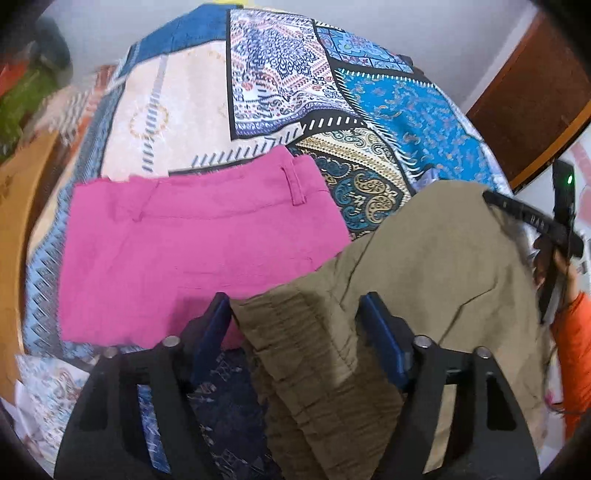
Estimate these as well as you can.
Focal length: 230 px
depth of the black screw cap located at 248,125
black screw cap not visible
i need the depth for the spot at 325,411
8 cm
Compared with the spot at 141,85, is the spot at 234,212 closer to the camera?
yes
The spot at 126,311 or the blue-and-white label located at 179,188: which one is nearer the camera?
not visible
